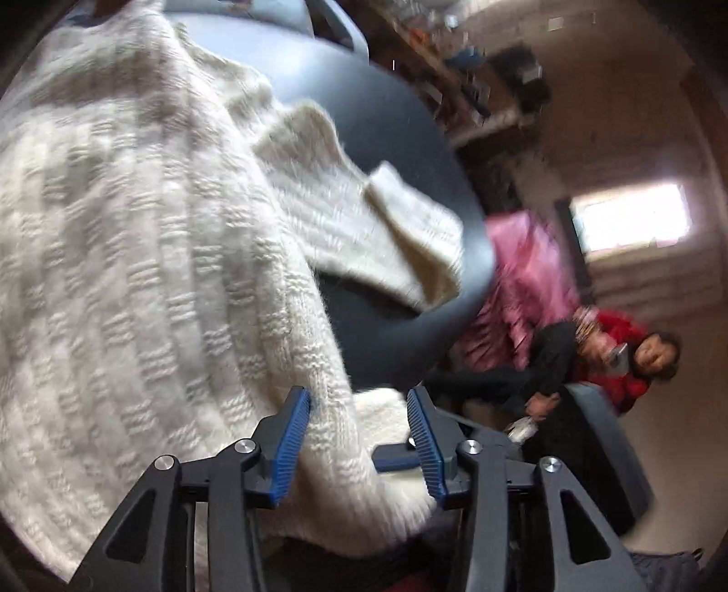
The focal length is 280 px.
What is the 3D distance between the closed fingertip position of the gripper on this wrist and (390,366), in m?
0.103

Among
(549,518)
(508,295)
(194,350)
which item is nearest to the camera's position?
(549,518)

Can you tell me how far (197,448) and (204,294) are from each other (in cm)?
7.2

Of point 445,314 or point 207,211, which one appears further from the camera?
point 445,314

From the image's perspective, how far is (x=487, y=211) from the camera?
2.548 meters

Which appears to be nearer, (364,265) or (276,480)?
(276,480)

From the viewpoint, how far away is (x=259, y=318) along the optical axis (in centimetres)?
12.4

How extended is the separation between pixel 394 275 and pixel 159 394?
0.204 meters

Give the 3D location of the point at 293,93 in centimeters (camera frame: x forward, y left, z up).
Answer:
(20.4, 6.2, 21.7)

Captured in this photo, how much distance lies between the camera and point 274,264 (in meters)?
0.124

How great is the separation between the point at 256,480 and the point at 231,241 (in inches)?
4.00

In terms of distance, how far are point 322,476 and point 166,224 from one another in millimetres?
135

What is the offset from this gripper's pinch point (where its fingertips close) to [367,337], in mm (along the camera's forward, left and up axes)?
(87, -8, 17)

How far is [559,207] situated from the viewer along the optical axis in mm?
2132

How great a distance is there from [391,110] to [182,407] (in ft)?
1.448

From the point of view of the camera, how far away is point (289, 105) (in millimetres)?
198

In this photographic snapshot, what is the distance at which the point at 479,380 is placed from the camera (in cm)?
85.3

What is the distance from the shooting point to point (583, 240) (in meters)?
2.149

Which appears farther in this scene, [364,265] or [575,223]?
[575,223]

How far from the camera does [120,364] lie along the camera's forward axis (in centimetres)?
8.1

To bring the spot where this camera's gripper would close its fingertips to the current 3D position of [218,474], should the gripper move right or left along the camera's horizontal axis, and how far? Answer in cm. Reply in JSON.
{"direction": "left", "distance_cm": 3.8}

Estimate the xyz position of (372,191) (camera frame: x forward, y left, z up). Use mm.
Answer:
(245, -14, 115)

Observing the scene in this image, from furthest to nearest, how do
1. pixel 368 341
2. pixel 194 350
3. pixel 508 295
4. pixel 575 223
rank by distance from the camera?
1. pixel 575 223
2. pixel 508 295
3. pixel 368 341
4. pixel 194 350

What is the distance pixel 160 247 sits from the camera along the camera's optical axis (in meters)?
0.100

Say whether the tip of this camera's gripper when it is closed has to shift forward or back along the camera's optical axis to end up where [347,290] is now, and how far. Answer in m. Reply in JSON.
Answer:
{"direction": "forward", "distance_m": 0.080}

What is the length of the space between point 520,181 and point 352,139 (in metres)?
2.820

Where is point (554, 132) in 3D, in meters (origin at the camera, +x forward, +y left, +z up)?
(1.778, -1.926, 1.783)
